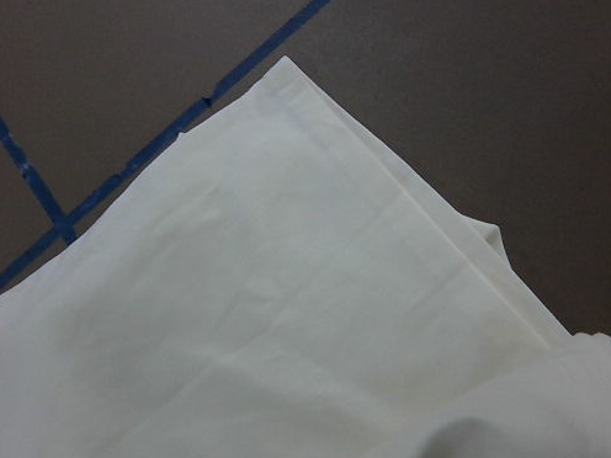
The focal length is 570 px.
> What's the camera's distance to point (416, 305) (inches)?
It's 11.8 in away.
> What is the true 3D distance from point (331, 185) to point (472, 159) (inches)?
The distance is about 3.2 in.
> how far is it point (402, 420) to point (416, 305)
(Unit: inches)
Around 2.3 in, point to point.
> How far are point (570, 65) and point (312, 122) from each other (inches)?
About 6.0 in, straight-line.
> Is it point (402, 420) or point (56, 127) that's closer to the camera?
Point (402, 420) sits closer.
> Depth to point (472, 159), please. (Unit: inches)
12.6 in from the camera.
